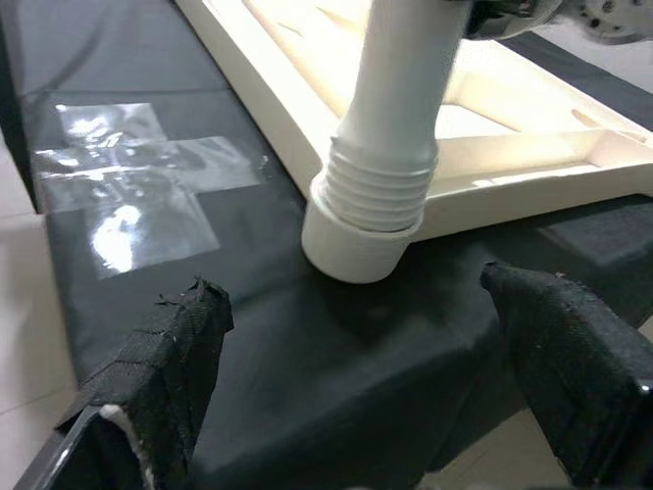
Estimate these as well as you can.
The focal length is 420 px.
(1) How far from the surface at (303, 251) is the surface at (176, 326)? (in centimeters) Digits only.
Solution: 14.6
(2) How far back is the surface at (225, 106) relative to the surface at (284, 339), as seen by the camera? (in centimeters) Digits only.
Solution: 12.9
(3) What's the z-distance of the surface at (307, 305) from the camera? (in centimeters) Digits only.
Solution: 19.7
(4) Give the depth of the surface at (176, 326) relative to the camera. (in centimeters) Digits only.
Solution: 7.5
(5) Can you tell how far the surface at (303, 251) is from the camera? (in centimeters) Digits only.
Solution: 22.0
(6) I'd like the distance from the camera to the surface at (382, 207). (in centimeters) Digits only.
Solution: 17.5
